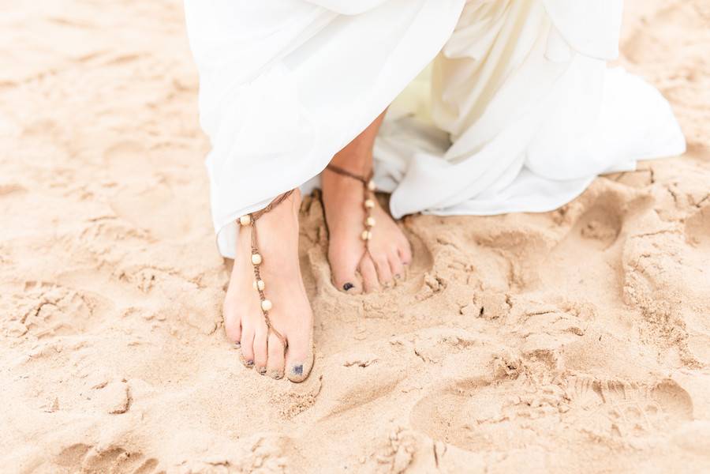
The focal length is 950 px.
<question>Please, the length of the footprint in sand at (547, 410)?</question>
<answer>0.262 metres.</answer>
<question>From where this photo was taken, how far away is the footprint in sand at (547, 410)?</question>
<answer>0.881 metres.</answer>
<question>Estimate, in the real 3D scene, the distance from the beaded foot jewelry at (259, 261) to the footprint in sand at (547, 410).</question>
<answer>0.330 metres.</answer>
